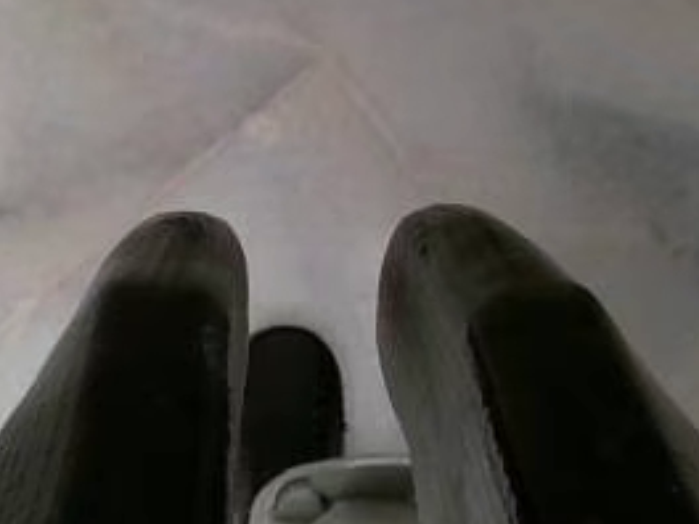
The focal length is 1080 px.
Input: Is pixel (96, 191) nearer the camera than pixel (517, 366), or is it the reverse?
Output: pixel (517, 366)
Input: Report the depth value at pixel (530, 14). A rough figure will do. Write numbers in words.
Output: sixty-eight centimetres
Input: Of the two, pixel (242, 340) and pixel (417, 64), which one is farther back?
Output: pixel (417, 64)
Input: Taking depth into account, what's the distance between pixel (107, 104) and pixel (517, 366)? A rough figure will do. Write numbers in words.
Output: sixty-one centimetres
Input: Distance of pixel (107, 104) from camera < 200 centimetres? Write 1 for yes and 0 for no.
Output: 1
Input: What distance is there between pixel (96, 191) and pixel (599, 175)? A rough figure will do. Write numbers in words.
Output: thirty-one centimetres
